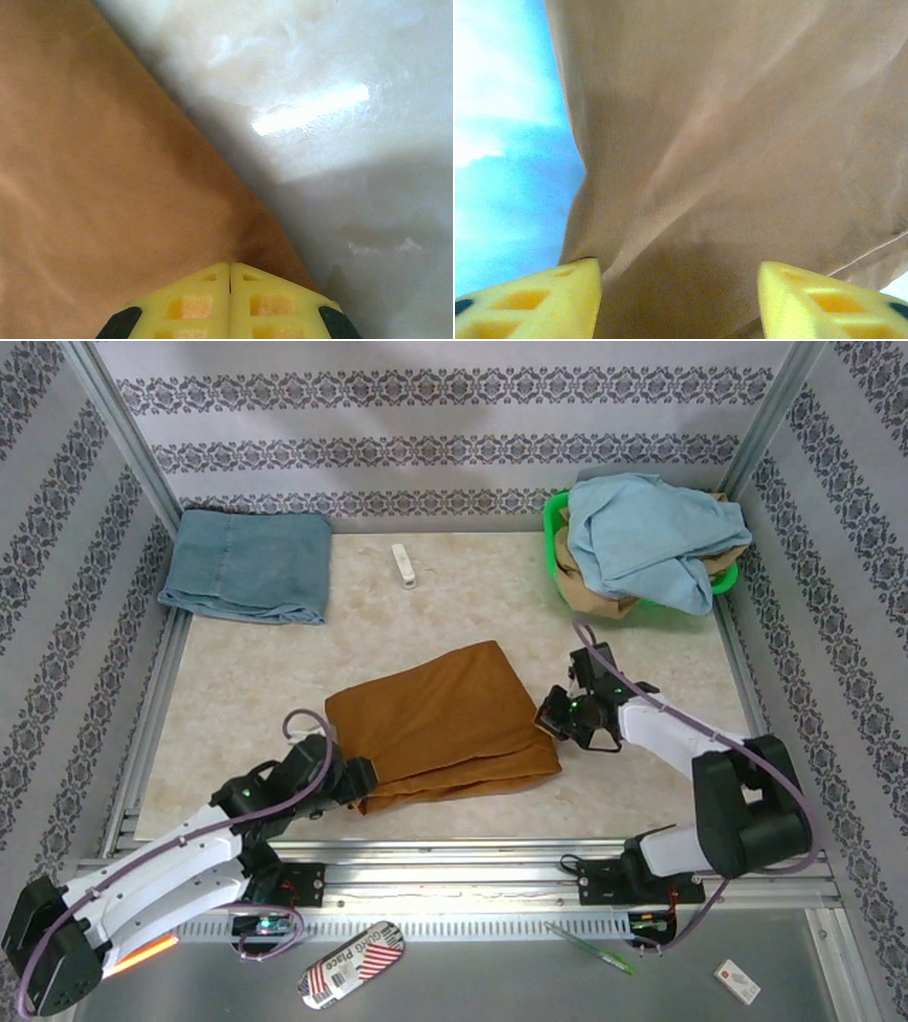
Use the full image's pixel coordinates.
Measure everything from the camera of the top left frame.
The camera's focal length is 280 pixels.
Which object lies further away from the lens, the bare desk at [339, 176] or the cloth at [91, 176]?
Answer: cloth
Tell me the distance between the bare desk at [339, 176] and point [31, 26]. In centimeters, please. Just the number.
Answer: 15.1
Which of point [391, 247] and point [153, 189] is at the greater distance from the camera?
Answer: point [153, 189]
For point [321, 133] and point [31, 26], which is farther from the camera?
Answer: point [31, 26]
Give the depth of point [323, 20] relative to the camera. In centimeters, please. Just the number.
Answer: 8.2
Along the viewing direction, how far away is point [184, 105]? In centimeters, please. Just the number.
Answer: 12.0
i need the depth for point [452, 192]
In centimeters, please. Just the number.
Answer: 7.9
